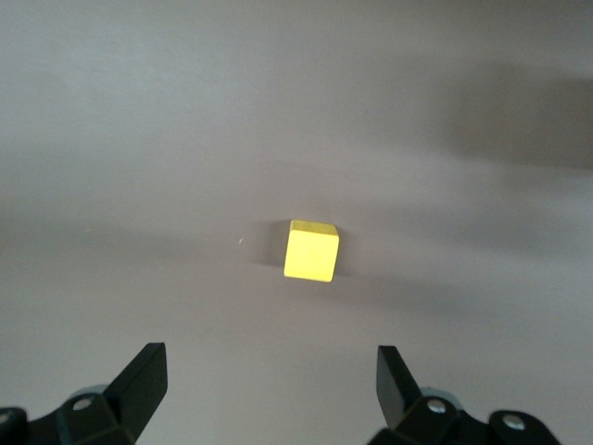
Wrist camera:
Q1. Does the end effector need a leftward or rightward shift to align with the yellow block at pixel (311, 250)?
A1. right

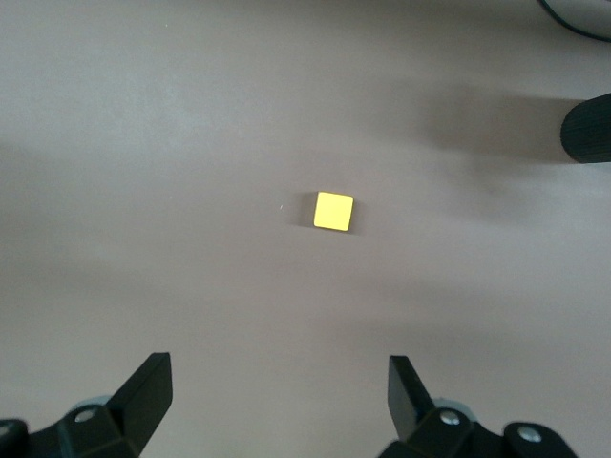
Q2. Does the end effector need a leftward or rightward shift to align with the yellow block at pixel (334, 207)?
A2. right

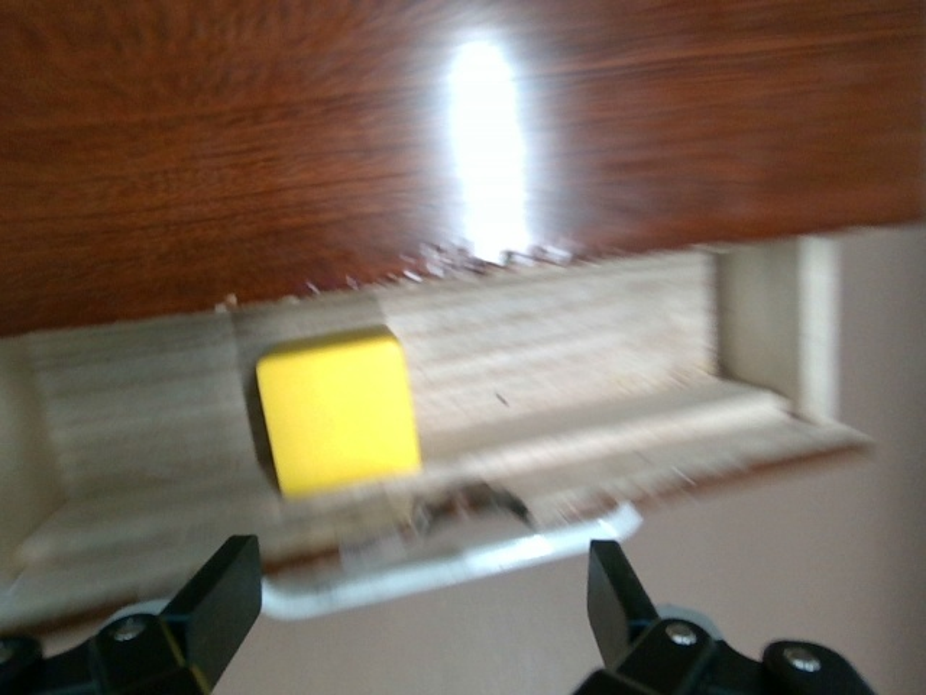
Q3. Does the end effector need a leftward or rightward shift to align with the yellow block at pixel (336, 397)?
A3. left

